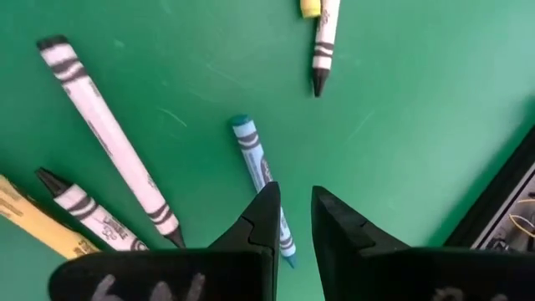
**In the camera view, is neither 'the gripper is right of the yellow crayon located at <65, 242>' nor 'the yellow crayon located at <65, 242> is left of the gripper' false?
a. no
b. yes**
b

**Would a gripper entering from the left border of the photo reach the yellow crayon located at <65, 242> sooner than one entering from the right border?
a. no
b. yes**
b

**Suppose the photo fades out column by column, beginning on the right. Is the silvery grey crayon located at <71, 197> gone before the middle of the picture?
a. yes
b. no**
b

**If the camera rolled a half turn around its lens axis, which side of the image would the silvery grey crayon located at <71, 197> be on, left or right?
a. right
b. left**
a

